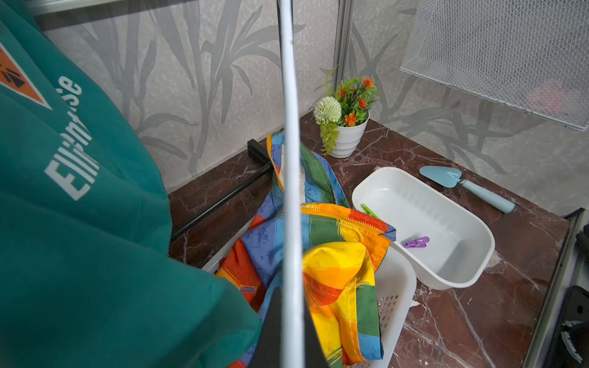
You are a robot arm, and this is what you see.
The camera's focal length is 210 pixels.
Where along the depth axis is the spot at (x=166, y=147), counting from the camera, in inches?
~20.7 in.
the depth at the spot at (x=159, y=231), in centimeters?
~21.4 cm.
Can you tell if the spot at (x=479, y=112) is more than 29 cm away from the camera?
Yep.
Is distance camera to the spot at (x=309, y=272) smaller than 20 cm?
Nope.
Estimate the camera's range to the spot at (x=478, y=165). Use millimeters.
~594 mm.
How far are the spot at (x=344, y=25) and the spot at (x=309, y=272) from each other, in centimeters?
~72.9 cm.
